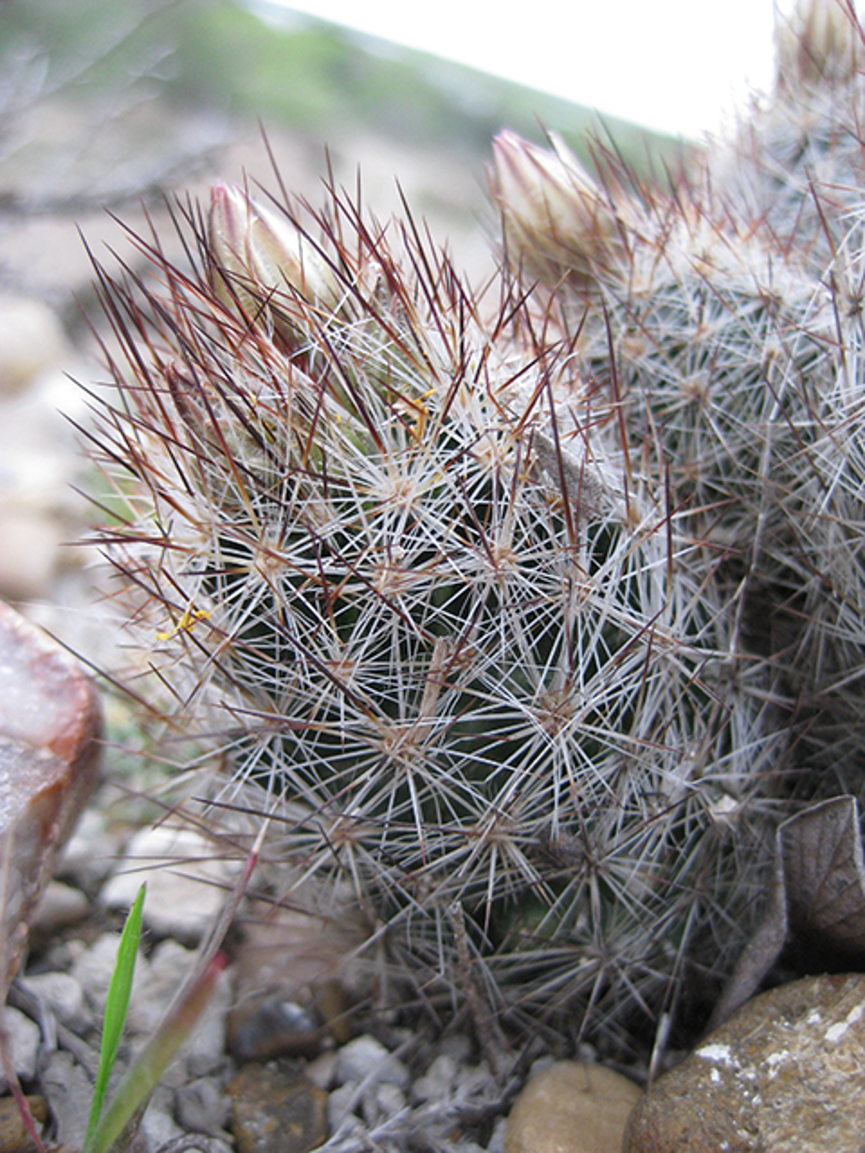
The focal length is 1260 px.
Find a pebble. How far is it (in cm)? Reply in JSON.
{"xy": [172, 881], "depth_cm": 14.3}
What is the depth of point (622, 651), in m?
0.105
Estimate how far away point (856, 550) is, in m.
0.114
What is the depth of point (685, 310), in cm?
12.7
